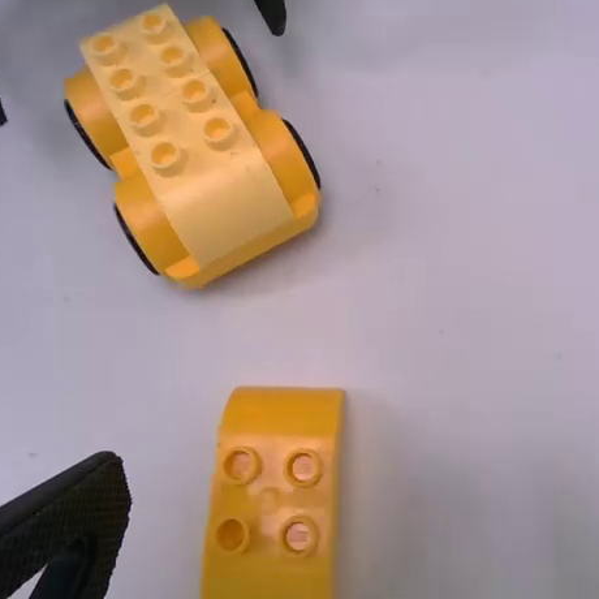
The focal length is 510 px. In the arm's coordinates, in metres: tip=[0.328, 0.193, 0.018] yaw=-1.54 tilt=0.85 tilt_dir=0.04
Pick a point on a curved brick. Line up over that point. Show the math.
Curved brick: pixel (276, 496)
Spot straight below the gripper: (376, 489)
Offset right in the picture ≈ -0.024 m
Offset up in the picture ≈ -0.002 m
Picture right, in the arm's axes = (cos(yaw), sin(yaw)) = (cos(-1.54), sin(-1.54)) = (0.031, -1.000)
Picture up, in the arm's axes = (-sin(yaw), cos(yaw)) = (1.000, 0.031)
Move = offset right × picture right + offset up × picture up = -0.024 × (0.031, -1.000) + (-0.002) × (1.000, 0.031) = (-0.003, 0.024) m
Target = tip + move = (0.328, 0.193) + (-0.003, 0.024) = (0.325, 0.217) m
Length of the move = √((-0.003)² + 0.024²) = 0.024 m
Lined up to begin with (within 0.02 m)? 0.024 ≥ 0.02, so no
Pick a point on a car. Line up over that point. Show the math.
Car: pixel (190, 150)
Spot straight below the gripper: (376, 489)
Offset right in the picture ≈ -0.050 m
Offset up in the picture ≈ 0.089 m
Picture right, in the arm's axes = (cos(yaw), sin(yaw)) = (cos(-1.54), sin(-1.54)) = (0.031, -1.000)
Picture up, in the arm's axes = (-sin(yaw), cos(yaw)) = (1.000, 0.031)
Move = offset right × picture right + offset up × picture up = -0.050 × (0.031, -1.000) + 0.089 × (1.000, 0.031) = (0.087, 0.053) m
Target = tip + move = (0.328, 0.193) + (0.087, 0.053) = (0.415, 0.246) m
Length of the move = √(0.087² + 0.053²) = 0.102 m
Lined up to begin with (within 0.02 m)? 0.102 ≥ 0.02, so no
